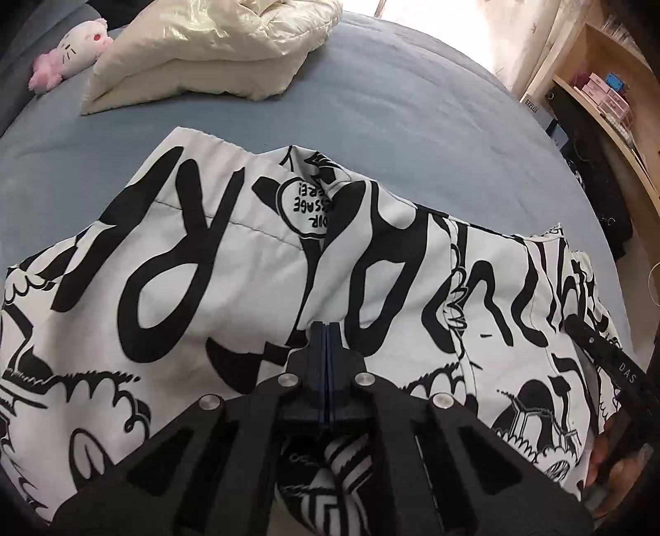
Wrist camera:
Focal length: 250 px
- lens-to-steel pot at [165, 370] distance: can't see any steel pot
- nearest pick (the spot at pixel [522, 291], the spot at pixel [206, 111]): the spot at pixel [522, 291]
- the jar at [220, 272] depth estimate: not in frame
- distance from camera to the blue bed at [413, 106]: 0.29 m
